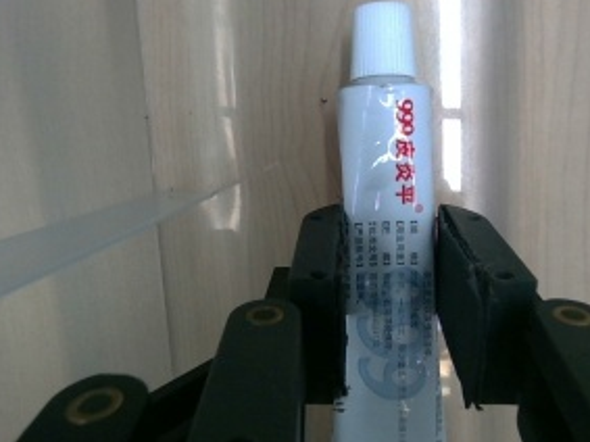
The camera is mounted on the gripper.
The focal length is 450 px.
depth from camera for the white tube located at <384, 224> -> About 89 millimetres
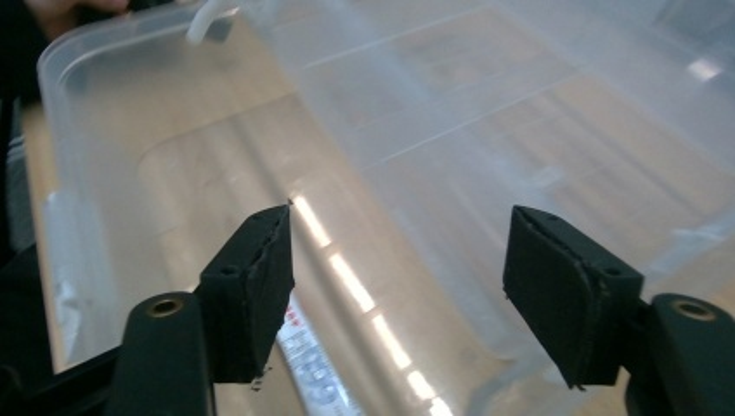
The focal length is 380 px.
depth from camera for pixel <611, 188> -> About 306 millimetres
